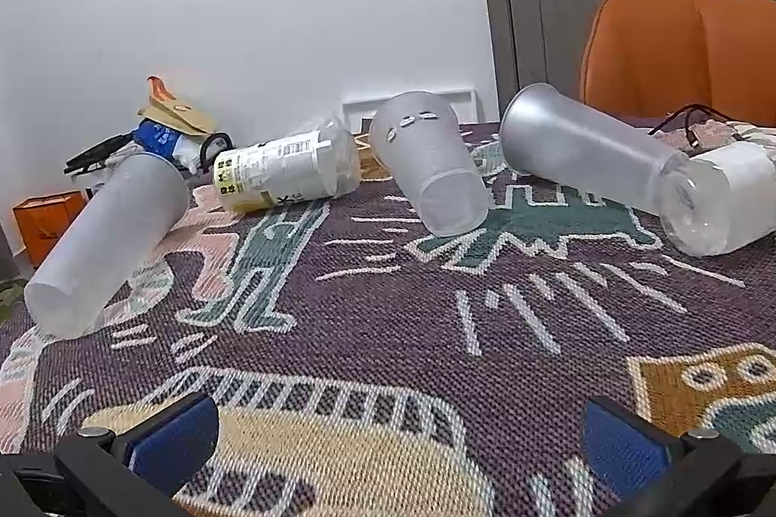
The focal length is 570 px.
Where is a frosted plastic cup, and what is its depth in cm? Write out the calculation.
Position in the image: (413, 130)
Edge pixels: (395, 181), (466, 148)
Apparent size = √((466 − 395)² + (181 − 148)²) = 78 px
True size ≈ 6.3 cm
Depth = focal length × true size / apparent size = 570 × 6.3 / 78 = 46.0 cm
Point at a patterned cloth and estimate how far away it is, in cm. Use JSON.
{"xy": [400, 382], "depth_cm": 28.1}
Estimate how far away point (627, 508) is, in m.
0.07
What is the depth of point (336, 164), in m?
0.49
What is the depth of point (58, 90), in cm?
204.6
